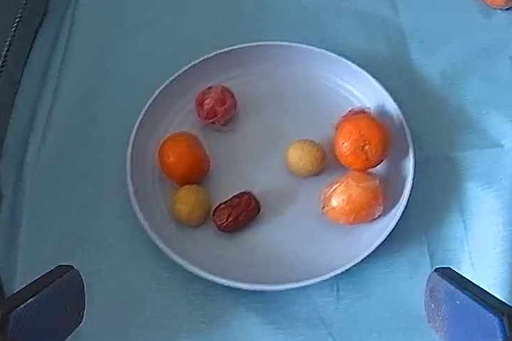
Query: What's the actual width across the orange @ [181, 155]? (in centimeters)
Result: 3.2 cm
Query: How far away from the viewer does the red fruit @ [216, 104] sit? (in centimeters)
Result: 37.2 cm
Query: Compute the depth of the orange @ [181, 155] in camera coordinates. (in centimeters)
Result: 34.3 cm
